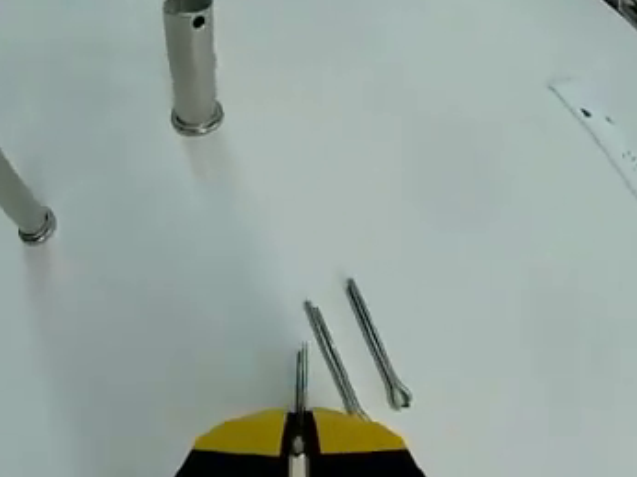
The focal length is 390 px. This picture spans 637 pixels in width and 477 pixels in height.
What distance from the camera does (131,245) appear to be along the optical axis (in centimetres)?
14.3

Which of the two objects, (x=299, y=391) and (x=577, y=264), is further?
(x=577, y=264)

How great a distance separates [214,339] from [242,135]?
0.319ft

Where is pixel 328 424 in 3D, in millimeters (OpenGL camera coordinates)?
(4, -52, -100)

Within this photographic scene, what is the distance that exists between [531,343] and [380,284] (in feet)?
0.253

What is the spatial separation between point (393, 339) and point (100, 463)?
11.6 cm

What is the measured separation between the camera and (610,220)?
20.3 cm

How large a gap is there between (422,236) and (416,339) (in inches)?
1.84

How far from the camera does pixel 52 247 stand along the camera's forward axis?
13.5 cm

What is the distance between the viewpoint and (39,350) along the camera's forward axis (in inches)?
4.53

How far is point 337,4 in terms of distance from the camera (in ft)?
0.851

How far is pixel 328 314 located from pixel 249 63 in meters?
0.149

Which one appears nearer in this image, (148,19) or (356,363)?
(356,363)

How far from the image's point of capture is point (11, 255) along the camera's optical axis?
12.9cm

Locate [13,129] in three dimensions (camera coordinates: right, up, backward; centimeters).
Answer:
(-16.5, 6.1, -16.0)

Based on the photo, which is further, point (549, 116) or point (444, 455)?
point (549, 116)

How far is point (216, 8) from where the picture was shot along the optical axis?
0.235m

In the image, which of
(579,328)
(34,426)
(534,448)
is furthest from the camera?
(579,328)

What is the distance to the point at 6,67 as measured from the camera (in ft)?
0.600

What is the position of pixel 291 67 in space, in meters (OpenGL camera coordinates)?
(-0.014, 0.099, -0.210)

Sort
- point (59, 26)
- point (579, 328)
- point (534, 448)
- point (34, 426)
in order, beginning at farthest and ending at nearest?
point (59, 26) → point (579, 328) → point (534, 448) → point (34, 426)

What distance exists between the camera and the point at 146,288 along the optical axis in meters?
0.136

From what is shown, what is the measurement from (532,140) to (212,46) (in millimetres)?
199
